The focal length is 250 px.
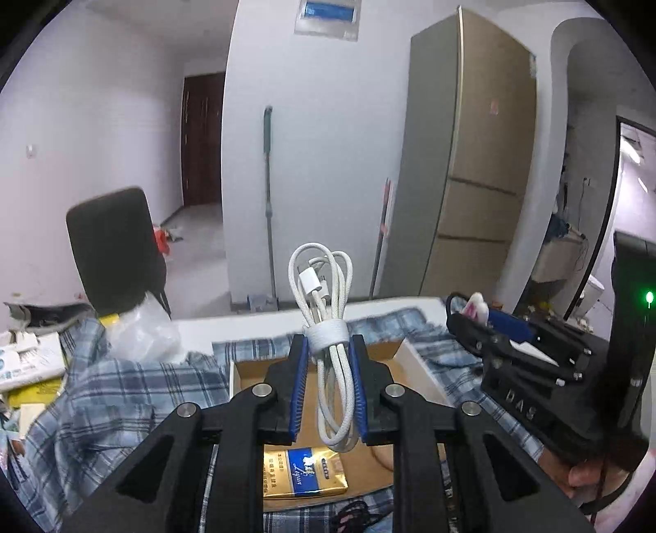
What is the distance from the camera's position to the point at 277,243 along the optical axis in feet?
4.514

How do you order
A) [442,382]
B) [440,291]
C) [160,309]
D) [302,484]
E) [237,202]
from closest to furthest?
[302,484] → [442,382] → [160,309] → [440,291] → [237,202]

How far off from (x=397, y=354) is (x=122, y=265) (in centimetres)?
97.5

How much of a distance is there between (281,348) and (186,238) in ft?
9.058

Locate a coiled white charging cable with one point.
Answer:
[324,287]

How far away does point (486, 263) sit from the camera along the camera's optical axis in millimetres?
1098

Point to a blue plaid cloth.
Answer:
(103,398)

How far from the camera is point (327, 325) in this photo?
0.368ft

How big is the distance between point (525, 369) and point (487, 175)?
1.062 meters

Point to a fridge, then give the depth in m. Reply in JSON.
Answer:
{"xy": [472, 164], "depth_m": 0.824}

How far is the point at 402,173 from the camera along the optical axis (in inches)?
49.64

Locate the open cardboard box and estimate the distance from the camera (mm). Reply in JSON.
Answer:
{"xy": [418, 369], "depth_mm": 310}

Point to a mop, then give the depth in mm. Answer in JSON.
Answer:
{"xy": [269, 197], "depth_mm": 1216}

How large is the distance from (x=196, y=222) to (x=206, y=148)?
1205 mm

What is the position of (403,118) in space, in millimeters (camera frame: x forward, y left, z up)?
(1136, -412, 864)

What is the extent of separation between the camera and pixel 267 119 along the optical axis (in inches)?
40.28

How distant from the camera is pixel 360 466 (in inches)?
8.52

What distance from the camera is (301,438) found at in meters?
0.244

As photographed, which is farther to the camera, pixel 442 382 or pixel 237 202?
pixel 237 202

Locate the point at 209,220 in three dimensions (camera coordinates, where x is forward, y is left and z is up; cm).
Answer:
(310.1, 160.8, 77.0)

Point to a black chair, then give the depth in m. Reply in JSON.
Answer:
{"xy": [115, 250], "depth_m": 0.679}

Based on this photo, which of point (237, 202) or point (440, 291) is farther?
point (237, 202)

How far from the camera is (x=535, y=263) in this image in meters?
1.311
